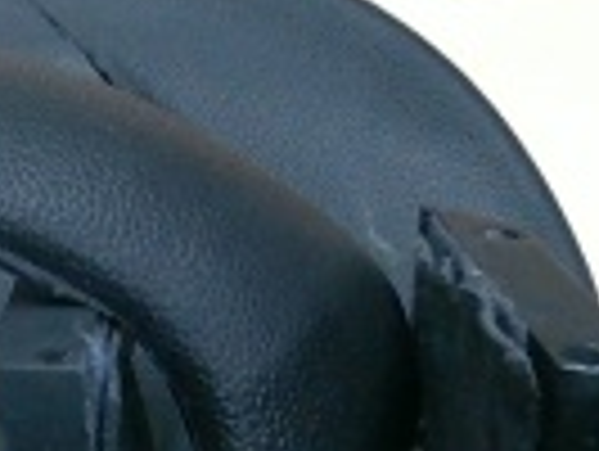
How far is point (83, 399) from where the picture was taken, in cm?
Somewhere near 7.4 cm.
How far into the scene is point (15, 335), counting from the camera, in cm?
Its depth is about 7.7 cm.
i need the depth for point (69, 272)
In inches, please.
Point (69, 272) sits about 3.2 in away.
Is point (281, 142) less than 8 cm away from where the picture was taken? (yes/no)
No.
